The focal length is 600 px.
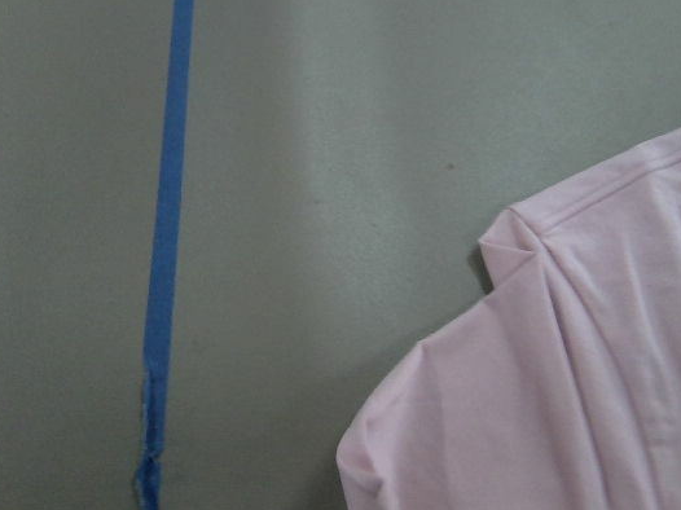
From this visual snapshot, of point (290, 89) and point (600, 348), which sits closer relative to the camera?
point (600, 348)

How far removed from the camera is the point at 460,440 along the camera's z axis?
0.702 feet

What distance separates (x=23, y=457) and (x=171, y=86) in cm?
16.7

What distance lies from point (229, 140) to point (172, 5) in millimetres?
88

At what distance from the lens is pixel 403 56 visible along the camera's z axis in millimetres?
290

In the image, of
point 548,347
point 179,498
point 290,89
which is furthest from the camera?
point 290,89

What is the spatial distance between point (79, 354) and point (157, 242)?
5.1 centimetres

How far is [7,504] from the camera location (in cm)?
19.9

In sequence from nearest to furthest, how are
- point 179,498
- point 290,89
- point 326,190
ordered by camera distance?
point 179,498
point 326,190
point 290,89

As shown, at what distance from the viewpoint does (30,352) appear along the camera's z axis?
22.1 centimetres

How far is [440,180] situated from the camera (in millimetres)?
261

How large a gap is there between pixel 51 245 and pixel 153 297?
49 millimetres

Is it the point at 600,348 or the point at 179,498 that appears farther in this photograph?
the point at 600,348

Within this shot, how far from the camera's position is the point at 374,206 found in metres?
0.254

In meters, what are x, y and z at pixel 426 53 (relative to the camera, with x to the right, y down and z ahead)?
(0.042, -0.098, 0.292)

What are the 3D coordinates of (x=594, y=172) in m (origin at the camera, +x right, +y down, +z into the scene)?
(0.112, -0.036, 0.265)

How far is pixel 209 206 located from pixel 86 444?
101 millimetres

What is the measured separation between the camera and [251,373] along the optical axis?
0.725 feet

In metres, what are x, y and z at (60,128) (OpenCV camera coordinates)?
(-0.124, -0.056, 0.264)

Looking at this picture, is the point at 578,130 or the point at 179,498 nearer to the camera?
the point at 179,498

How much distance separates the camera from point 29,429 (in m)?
0.210

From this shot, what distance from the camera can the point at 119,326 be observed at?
227 mm

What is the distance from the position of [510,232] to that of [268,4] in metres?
0.164
